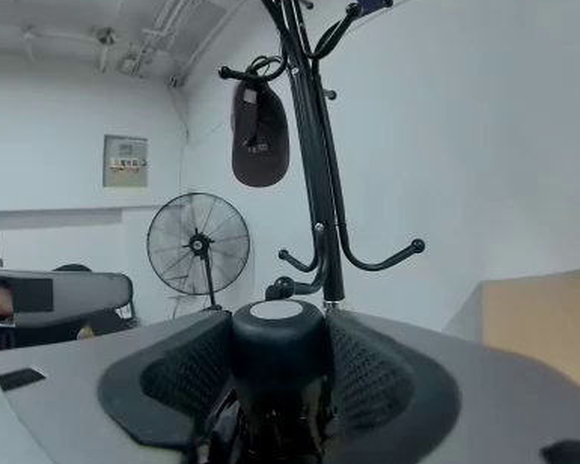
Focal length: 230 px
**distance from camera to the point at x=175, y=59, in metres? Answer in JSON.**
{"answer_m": 1.96}

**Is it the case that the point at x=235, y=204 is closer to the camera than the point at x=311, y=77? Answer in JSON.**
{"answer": false}

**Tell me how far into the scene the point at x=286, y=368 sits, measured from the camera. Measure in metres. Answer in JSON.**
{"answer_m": 0.10}

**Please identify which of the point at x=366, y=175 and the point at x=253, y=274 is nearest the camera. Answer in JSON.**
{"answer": "point at x=366, y=175"}

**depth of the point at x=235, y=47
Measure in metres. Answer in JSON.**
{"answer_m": 1.66}

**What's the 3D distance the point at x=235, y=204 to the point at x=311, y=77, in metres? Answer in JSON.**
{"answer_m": 1.62}

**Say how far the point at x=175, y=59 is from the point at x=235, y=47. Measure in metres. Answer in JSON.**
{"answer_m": 0.89}

